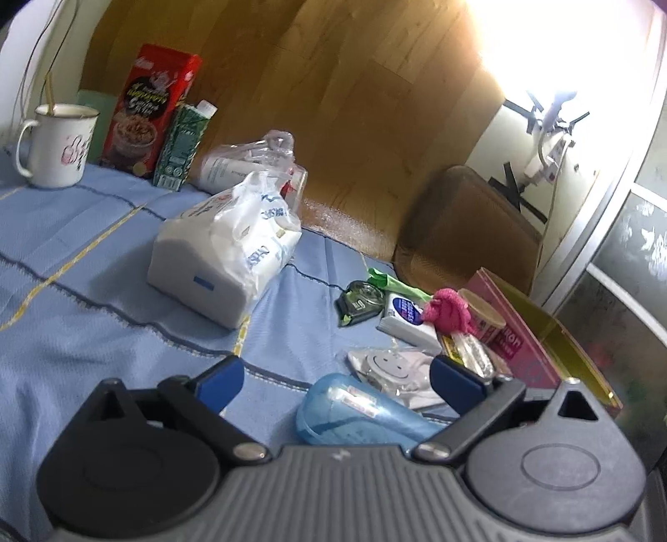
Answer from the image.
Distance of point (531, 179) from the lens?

Its depth is about 0.546 meters.

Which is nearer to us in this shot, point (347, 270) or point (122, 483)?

point (122, 483)

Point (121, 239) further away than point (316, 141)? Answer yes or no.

No.

